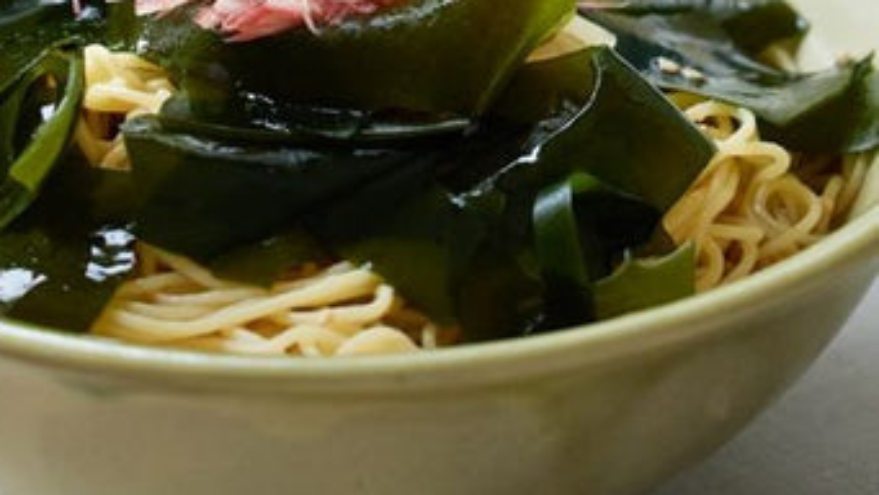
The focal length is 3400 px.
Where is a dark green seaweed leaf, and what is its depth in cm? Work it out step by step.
Pixel: (436, 194)
Edge pixels: (137, 204), (699, 168)
Size in pixels = √((699 - 137)² + (204 - 168)²) = 563 px
True size ≈ 8.5 cm
Distance from the camera = focal length × true size / size in pixels = 3400 × 8.5 / 563 = 51.3 cm
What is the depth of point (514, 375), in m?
0.456
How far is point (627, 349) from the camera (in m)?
0.460
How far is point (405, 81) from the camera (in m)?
0.519
